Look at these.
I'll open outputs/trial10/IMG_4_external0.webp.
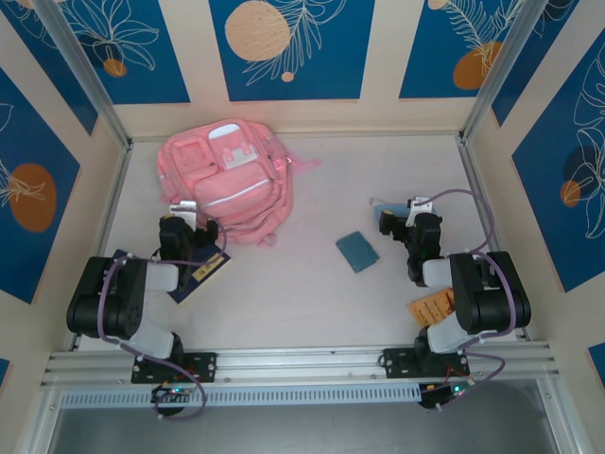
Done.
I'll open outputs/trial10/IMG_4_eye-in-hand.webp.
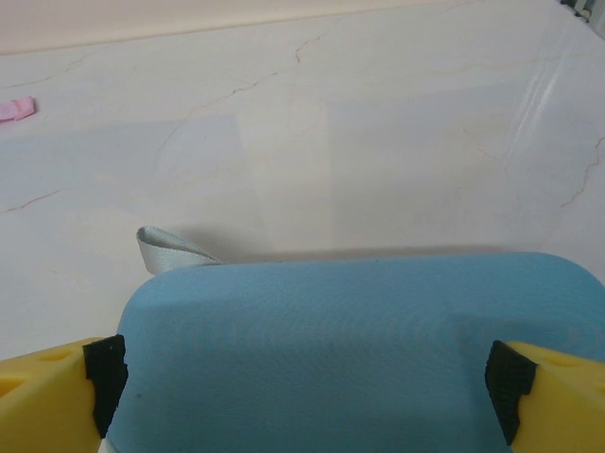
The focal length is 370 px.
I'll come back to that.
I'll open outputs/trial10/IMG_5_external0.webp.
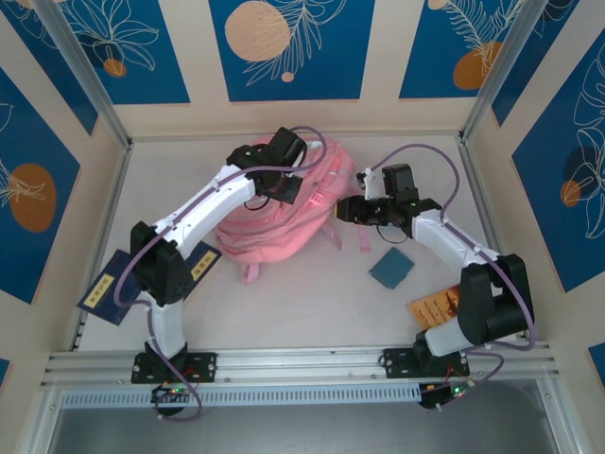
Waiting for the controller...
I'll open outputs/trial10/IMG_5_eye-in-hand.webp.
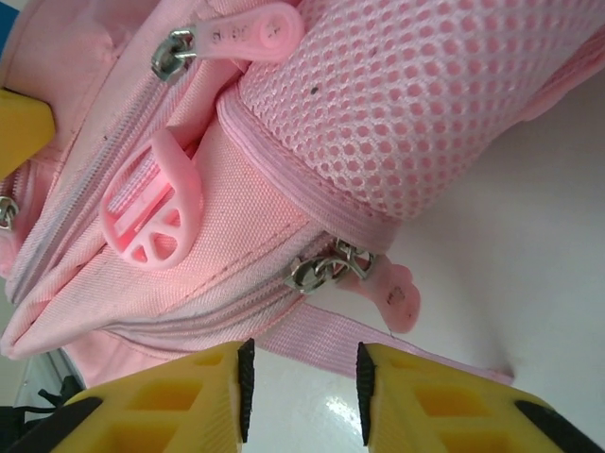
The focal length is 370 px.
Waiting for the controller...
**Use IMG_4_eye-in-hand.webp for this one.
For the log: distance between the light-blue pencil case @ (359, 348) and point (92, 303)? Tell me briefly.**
It's about 0.138 meters.

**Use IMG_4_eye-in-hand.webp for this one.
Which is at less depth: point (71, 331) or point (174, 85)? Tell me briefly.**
I'd say point (71, 331).

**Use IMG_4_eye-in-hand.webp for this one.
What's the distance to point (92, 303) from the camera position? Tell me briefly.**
It's roughly 0.182 meters from the lens.

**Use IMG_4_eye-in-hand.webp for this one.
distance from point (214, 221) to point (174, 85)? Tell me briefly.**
Approximately 0.160 meters.

